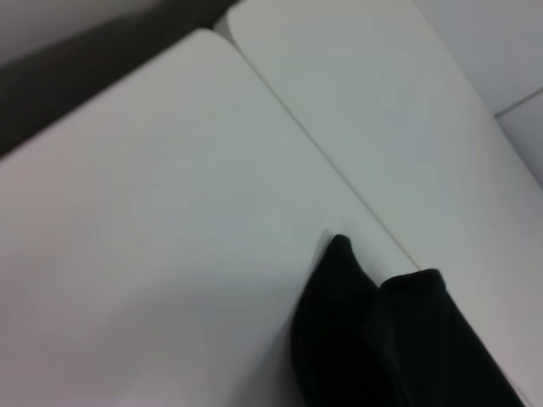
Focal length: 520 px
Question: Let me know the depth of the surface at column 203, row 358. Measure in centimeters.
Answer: about 23.0 cm

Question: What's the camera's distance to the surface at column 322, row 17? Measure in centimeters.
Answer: about 52.9 cm

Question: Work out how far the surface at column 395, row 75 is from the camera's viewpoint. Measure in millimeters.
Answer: about 615 mm

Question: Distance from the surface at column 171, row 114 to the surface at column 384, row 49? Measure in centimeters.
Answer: about 41.5 cm

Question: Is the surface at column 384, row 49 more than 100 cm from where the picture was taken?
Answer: no

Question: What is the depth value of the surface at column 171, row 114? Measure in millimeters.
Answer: about 290 mm

